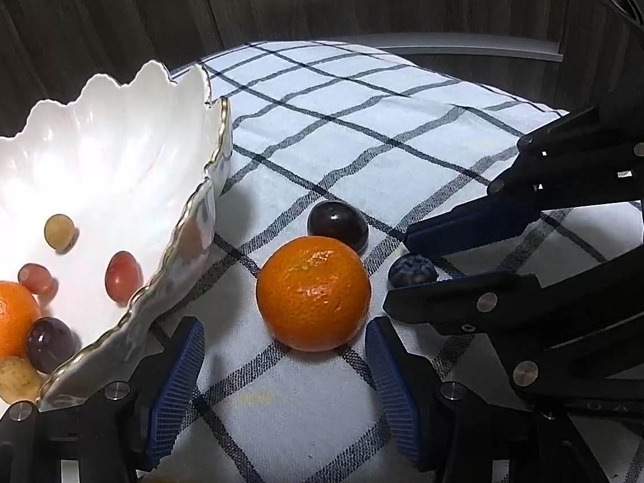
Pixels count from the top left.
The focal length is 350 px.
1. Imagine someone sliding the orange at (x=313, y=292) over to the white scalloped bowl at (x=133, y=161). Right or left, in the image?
left
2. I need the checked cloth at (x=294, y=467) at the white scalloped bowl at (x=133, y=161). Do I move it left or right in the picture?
left
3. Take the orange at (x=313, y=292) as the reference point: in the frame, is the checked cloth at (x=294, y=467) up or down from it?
down
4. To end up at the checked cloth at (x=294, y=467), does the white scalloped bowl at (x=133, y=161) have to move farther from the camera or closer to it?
closer
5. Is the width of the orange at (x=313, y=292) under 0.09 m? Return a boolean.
true
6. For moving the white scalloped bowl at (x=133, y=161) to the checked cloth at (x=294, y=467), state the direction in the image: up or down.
down
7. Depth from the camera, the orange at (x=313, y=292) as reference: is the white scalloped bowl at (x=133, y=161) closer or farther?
farther
